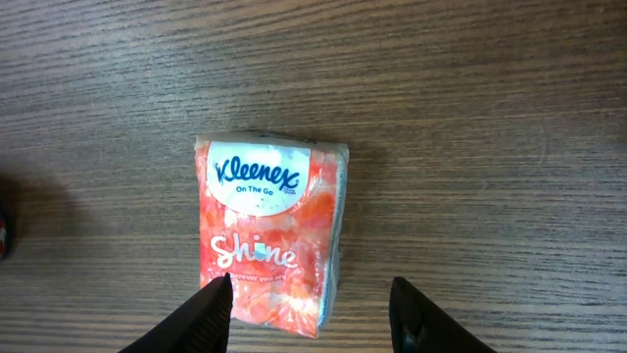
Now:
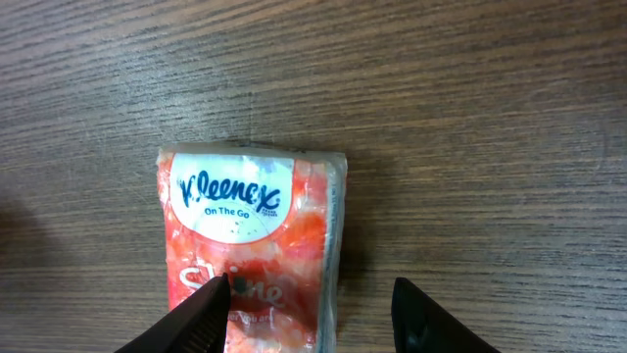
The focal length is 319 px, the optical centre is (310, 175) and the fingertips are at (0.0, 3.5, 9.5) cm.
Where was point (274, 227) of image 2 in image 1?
[292, 203]
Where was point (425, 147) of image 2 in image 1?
[412, 142]
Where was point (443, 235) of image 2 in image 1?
[423, 212]
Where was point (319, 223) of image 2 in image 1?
[330, 200]
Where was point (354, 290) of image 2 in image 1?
[349, 256]
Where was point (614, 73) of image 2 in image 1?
[556, 90]
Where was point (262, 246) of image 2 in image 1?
[281, 219]
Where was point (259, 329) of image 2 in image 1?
[274, 286]
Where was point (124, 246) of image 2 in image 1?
[151, 218]
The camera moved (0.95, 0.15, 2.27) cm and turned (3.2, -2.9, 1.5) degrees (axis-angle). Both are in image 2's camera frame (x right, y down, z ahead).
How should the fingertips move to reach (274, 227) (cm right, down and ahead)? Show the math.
Same point in image 1: (292, 203)
Lens distortion: small
Without the rotation = (292, 203) rotated by (-3.2, 2.9, -1.5) degrees = (309, 221)
Shift in x = 309 - 274 = 35 px
Pixels from centre = 309 - 310 = -1 px
Depth = (focal length * move right - pixels from centre * move ahead) / shift = (319 * 0.95 - (-1) * 2.27) / 35 = (303.05 - (-2.27)) / 35 = 305.32 / 35 = 8.7 cm
Right of the camera = (x - centre x) * depth / focal length = (274 - 310) * 8.7 / 319 = -1.0 cm
Down from the camera = (y - centre y) * depth / focal length = (227 - 175) * 8.7 / 319 = 1.4 cm
From the fingertips = (right, down, depth) - fingertips = (-1.0, 1.4, 8.7) - (0.0, 3.5, 9.5) = (-1.0, -2.1, -0.8) cm
If I closed now, would that point be between the fingertips? no
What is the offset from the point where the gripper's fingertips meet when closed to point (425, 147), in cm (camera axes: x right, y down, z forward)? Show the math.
Same point in image 1: (412, 142)
Lens distortion: small, but there's too little parallax to triangulate reliably
Depth: about 9.8 cm
Right of the camera = (x - centre x) * depth / focal length = (425 - 310) * 9.8 / 319 = 3.5 cm
Down from the camera = (y - centre y) * depth / focal length = (147 - 175) * 9.8 / 319 = -0.9 cm
From the fingertips = (right, down, depth) - fingertips = (3.5, -0.9, 9.8) - (0.0, 3.5, 9.5) = (3.5, -4.4, 0.3) cm
If I closed now, would that point be between the fingertips? no
